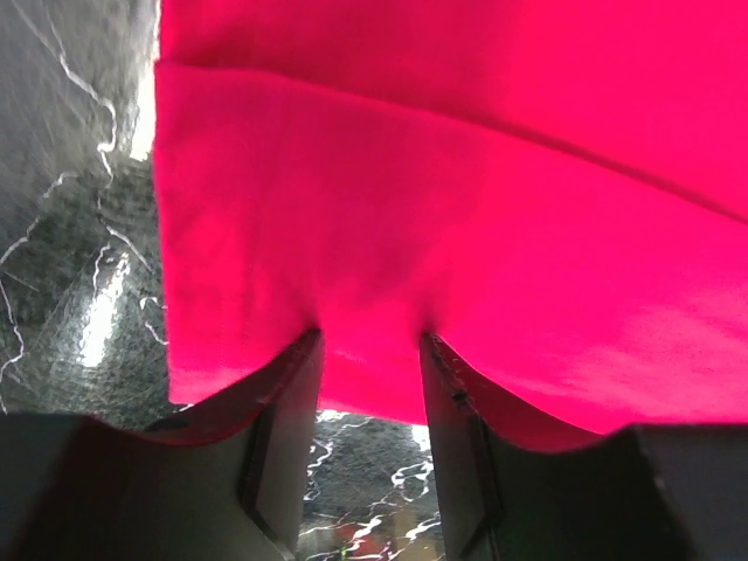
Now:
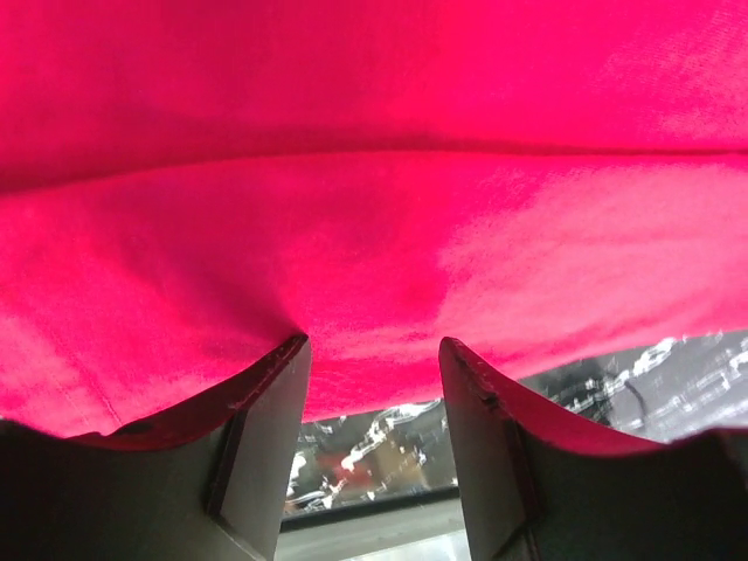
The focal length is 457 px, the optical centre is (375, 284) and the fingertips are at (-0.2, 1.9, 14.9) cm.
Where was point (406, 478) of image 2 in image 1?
[417, 554]
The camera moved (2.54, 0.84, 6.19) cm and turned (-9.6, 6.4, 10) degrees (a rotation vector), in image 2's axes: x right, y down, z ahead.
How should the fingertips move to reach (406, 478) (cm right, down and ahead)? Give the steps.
Match in image 1: (417, 554)
Lens distortion: too large to triangulate
Depth by eye: about 30.7 cm
Right of the camera = (x - centre x) * depth / focal length = (406 - 375) * 30.7 / 457 = 2.1 cm
Down from the camera = (y - centre y) * depth / focal length = (478 - 284) * 30.7 / 457 = 13.0 cm
Offset = (right, down, depth) - fingertips = (2.1, 13.0, 30.7) - (-0.2, 1.9, 14.9) = (2.3, 11.1, 15.8) cm
Between the fingers? no
